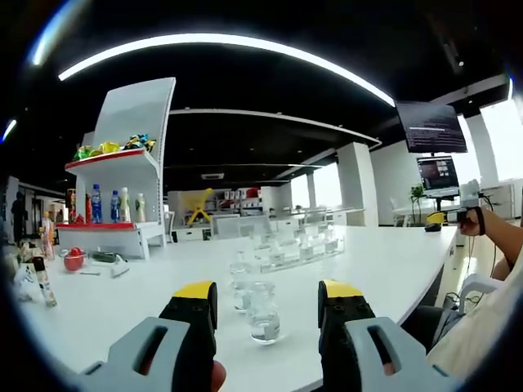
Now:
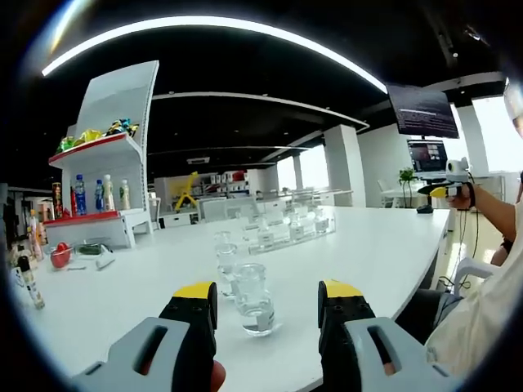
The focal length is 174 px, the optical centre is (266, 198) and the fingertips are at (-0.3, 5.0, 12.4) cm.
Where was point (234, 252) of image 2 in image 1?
[246, 271]
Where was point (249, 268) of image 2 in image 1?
[260, 285]
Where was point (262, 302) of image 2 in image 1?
[270, 315]
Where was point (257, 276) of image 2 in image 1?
[267, 292]
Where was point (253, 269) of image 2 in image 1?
[264, 286]
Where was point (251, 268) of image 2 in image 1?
[262, 285]
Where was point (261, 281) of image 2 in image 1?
[270, 296]
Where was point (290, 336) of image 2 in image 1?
[295, 345]
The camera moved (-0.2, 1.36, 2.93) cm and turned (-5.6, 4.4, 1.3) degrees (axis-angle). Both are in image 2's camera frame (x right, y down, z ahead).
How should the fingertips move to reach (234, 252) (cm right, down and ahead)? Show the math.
Match in image 1: (246, 271)
Lens distortion: small
With the camera's turn undone = (246, 271) rotated by (5.6, -4.4, -1.3) degrees = (235, 253)
Disparity in x = 235 - 234 = 1 px, too small to triangulate
Estimated depth ≈ 26.7 cm
Right of the camera ≈ -5.3 cm
Down from the camera ≈ 8.8 cm
Offset = (right, down, depth) - fingertips = (-5.3, 8.8, 26.7) - (-0.3, 5.0, 12.4) = (-5.0, 3.8, 14.3) cm
Would closing now pinch that exact spot? no
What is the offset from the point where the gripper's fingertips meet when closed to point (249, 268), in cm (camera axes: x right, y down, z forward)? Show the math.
Match in image 1: (260, 285)
Lens distortion: small
With the camera's turn undone = (260, 285) rotated by (5.6, -4.4, -1.3) degrees = (249, 265)
Disparity in y = 265 - 268 = -3 px, too small to triangulate
Estimated depth ≈ 18.3 cm
Right of the camera ≈ -1.9 cm
Down from the camera ≈ 7.9 cm
Offset = (right, down, depth) - fingertips = (-1.9, 7.9, 18.3) - (-0.3, 5.0, 12.4) = (-1.6, 2.9, 5.9) cm
Would closing now pinch that exact spot? no
